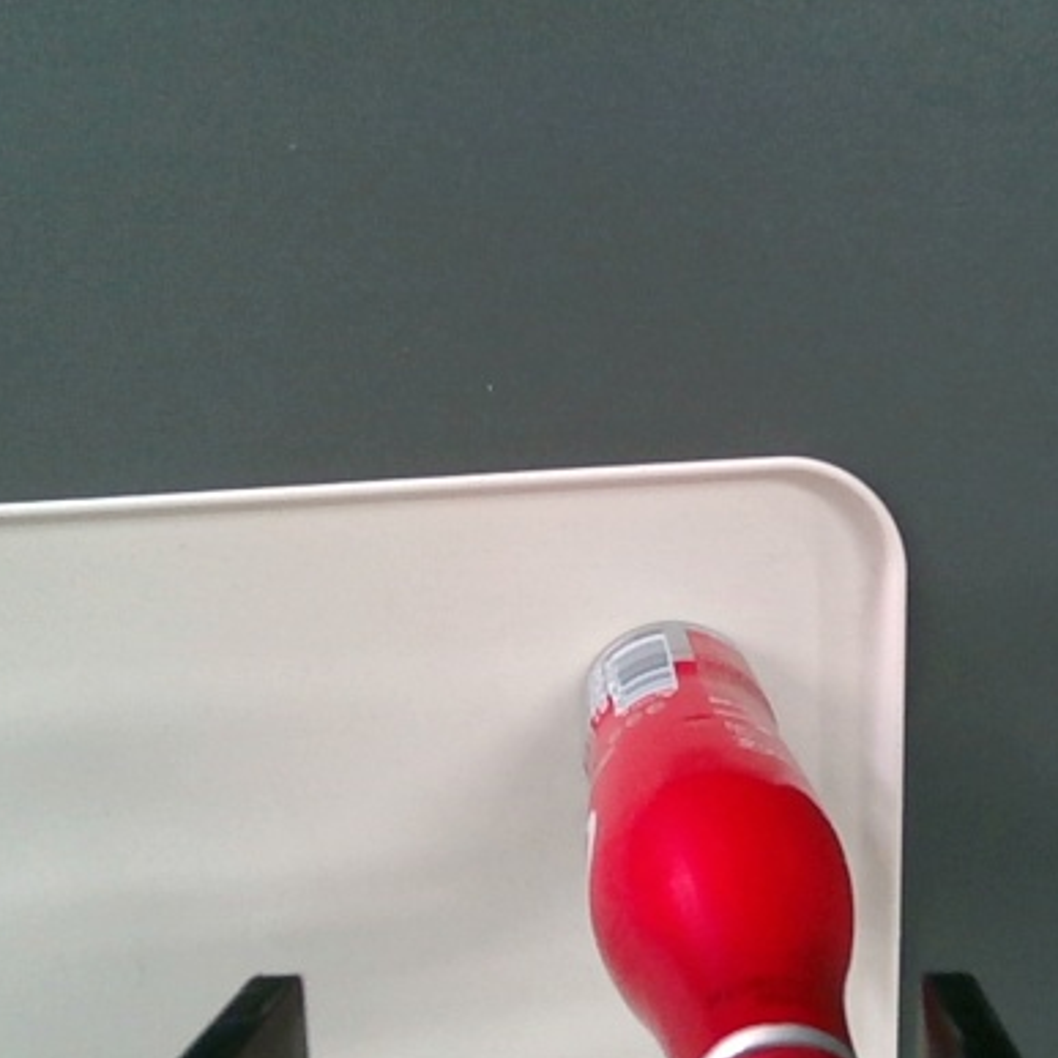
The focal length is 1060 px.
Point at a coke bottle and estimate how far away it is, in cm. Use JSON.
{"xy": [723, 922], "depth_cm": 16.8}
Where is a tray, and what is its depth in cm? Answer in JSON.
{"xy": [192, 799], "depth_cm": 29.5}
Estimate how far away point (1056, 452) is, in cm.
29.5
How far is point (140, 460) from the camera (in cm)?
26.9
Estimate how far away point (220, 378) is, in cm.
26.5
